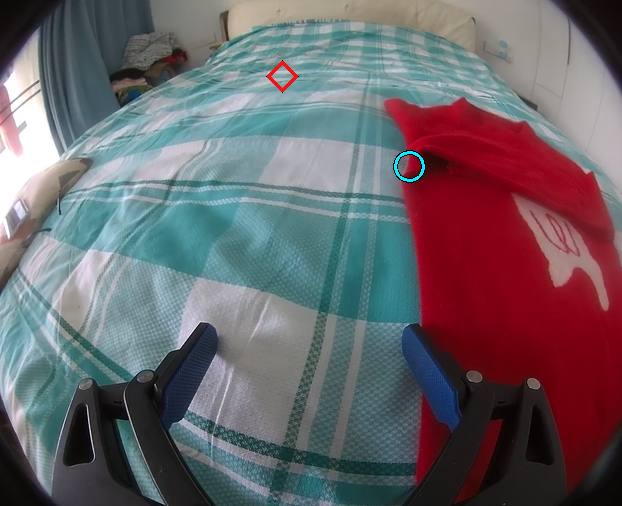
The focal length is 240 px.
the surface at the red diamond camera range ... 44.6 centimeters
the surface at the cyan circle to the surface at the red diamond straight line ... 46.5 centimeters
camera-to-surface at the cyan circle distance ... 18.0 centimeters
